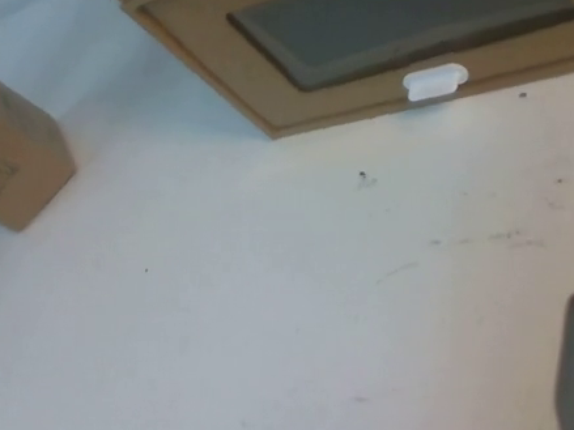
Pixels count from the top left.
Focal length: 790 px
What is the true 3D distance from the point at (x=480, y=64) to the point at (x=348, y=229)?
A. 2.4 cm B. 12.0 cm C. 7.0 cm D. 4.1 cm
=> B
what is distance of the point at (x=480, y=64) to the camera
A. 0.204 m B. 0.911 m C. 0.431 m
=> C
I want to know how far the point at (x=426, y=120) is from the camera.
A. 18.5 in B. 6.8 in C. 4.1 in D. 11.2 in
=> A
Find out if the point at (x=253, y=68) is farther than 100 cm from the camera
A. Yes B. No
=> B
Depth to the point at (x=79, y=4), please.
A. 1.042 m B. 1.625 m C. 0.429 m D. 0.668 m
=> A
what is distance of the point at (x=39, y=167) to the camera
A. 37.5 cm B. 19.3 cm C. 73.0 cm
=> C
